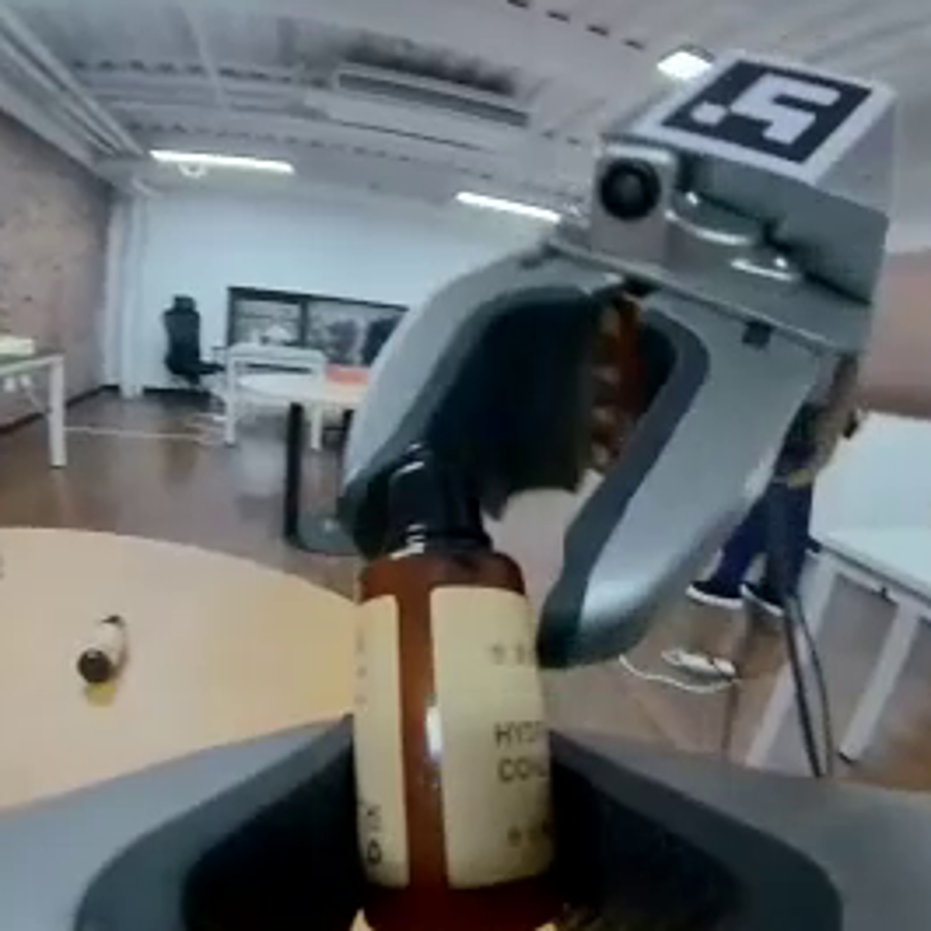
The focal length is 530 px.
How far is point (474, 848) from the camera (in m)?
0.065
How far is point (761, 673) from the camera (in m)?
1.820
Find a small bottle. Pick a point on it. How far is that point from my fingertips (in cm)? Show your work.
Where the fingertips would meet: pixel (473, 692), depth ~ 11.0 cm
Small bottle: pixel (449, 715), depth ~ 7.5 cm
Forward = object depth - fingertip depth = 7.5 - 11.0 = -3.5 cm
Right of the fingertips ~ -0.6 cm
Down from the fingertips ~ -1.3 cm
Straight-line distance = sqrt(forward**2 + right**2 + down**2) = sqrt((-3.5)**2 + (-0.6)**2 + (-1.3)**2) = 3.8 cm
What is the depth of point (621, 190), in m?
0.141
